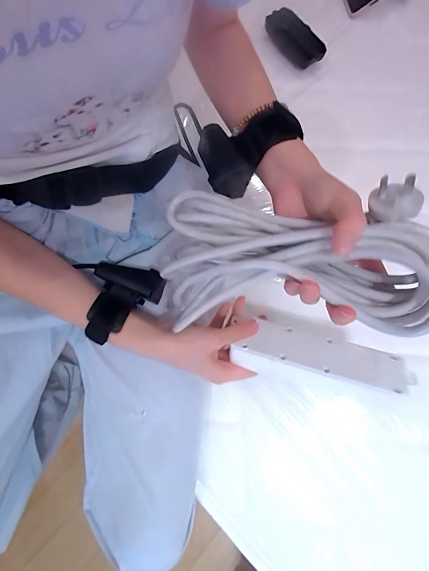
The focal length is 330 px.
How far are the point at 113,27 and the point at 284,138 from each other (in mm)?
159

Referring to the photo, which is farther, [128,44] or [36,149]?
[36,149]

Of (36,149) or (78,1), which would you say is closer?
(78,1)

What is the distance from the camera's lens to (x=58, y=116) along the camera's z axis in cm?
22.1

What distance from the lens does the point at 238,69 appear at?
307mm

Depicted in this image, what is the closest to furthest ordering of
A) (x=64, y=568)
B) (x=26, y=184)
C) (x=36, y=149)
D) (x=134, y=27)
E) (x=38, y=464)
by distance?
1. (x=134, y=27)
2. (x=36, y=149)
3. (x=26, y=184)
4. (x=38, y=464)
5. (x=64, y=568)

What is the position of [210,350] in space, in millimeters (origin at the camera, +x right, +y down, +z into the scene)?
(-5, 66, 339)

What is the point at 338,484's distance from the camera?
1.369ft

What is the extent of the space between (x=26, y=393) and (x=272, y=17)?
26.70 inches

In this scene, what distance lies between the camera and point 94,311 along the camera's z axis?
1.022ft

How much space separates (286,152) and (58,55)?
0.18 m

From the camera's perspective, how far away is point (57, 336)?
43.0cm

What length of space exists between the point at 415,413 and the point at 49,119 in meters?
0.50

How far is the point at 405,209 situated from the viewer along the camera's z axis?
22.0 cm

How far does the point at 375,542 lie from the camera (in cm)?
40.4

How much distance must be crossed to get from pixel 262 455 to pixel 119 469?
0.17m

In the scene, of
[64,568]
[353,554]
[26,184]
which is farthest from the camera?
[64,568]

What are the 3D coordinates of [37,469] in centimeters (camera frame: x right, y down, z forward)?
(-26.1, 27.0, 48.5)

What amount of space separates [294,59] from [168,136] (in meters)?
0.34

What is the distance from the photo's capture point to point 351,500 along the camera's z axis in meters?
0.41

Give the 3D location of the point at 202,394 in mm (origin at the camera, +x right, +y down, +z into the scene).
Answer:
(-16, 131, 398)

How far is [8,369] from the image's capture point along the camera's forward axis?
38.7cm

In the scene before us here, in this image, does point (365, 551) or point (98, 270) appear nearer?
point (98, 270)
